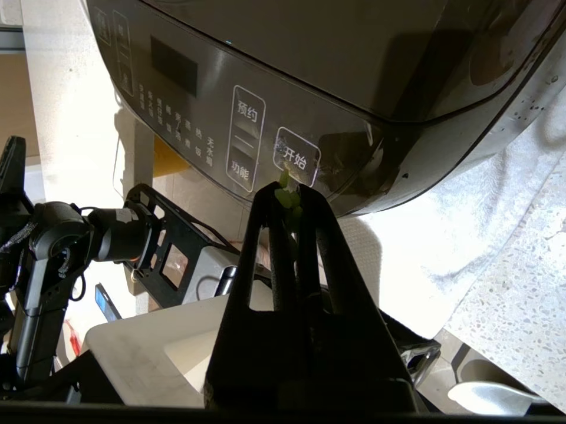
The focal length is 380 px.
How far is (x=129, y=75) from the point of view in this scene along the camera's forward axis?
0.22 meters

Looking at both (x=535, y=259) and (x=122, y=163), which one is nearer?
(x=535, y=259)

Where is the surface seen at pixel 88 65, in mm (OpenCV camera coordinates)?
(-365, -275, 684)

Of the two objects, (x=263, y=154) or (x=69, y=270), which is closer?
(x=263, y=154)

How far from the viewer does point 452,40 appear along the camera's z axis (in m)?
0.10

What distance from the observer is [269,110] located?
143 millimetres

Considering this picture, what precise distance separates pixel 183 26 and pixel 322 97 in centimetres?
7.8

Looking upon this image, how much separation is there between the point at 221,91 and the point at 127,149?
57.4 cm

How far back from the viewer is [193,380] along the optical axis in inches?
11.62

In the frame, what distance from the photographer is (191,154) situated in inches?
7.67

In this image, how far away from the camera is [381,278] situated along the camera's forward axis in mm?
376

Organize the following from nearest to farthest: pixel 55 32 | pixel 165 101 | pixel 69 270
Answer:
pixel 165 101
pixel 69 270
pixel 55 32

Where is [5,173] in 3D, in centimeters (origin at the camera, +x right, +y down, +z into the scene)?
(-33.6, -4.7, 43.3)

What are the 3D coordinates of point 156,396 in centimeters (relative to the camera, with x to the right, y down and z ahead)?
(-9.1, 13.3, 26.7)

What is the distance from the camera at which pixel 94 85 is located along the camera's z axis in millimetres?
690

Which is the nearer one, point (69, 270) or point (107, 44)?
point (107, 44)

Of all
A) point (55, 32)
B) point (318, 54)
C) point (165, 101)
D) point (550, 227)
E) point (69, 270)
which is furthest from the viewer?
point (55, 32)

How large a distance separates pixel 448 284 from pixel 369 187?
0.763 feet

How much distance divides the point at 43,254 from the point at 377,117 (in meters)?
0.51

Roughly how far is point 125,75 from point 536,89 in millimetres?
205

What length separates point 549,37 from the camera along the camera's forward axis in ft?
0.39

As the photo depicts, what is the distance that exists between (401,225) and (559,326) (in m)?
0.13

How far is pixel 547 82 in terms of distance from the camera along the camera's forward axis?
151 mm
